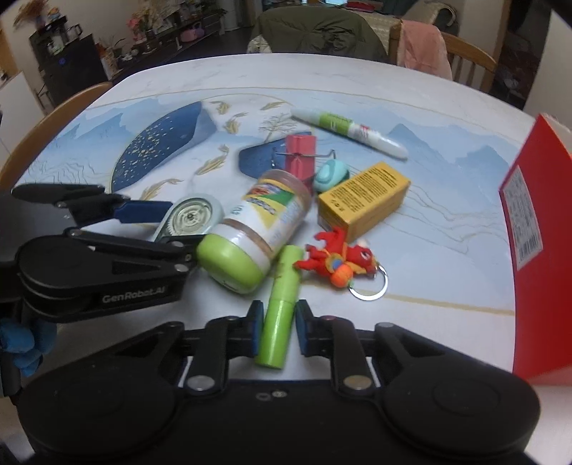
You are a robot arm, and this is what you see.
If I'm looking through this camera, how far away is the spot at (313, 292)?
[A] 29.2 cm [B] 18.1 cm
B
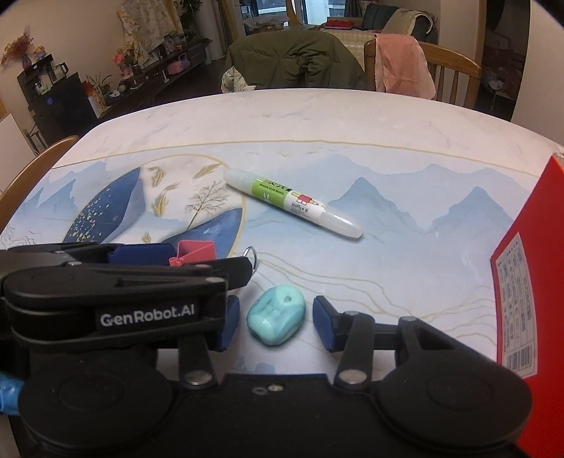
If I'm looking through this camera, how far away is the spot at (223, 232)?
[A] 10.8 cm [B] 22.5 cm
B
